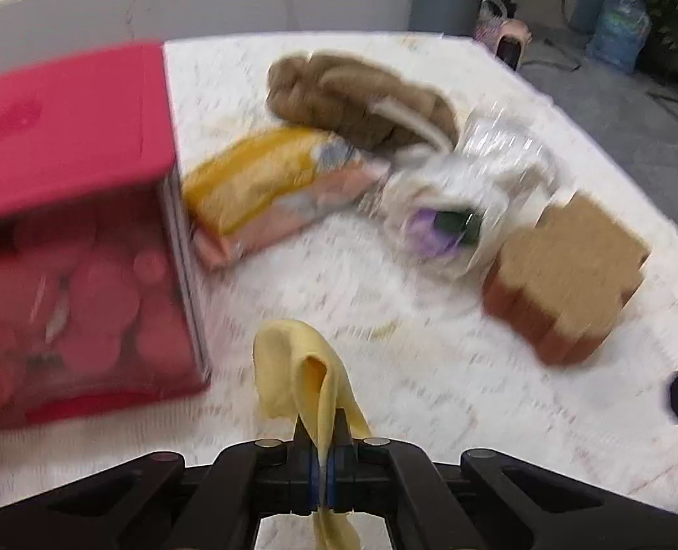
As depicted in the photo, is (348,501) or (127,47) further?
(127,47)

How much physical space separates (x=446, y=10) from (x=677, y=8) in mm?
1450

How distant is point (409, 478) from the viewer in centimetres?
8.3

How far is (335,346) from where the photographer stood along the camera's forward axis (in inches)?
8.77

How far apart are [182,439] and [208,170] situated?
14.9cm

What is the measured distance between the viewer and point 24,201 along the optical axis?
4.26 inches

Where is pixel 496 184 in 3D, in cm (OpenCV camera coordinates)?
(8.1, -4.8, 23.8)

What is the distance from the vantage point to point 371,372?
0.215m

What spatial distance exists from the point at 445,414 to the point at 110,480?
0.156m

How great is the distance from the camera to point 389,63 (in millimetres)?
475

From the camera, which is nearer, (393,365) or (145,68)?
(145,68)

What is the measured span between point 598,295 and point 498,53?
133.1cm

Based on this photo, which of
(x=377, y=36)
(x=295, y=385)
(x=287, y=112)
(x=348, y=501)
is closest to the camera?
(x=348, y=501)

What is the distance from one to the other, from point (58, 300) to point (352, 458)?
0.114 meters

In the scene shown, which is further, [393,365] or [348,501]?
[393,365]

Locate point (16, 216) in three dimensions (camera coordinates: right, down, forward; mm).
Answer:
(-88, -18, 111)

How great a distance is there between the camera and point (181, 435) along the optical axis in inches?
7.24

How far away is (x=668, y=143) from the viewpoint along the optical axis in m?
1.445

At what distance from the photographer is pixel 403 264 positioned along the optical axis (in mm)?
264

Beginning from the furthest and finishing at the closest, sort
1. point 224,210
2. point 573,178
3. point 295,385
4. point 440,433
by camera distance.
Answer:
1. point 573,178
2. point 224,210
3. point 440,433
4. point 295,385

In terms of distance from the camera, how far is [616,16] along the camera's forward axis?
180.9 cm

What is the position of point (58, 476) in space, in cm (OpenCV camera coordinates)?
(-11.7, 8.2, 16.3)

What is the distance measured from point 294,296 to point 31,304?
0.425 ft
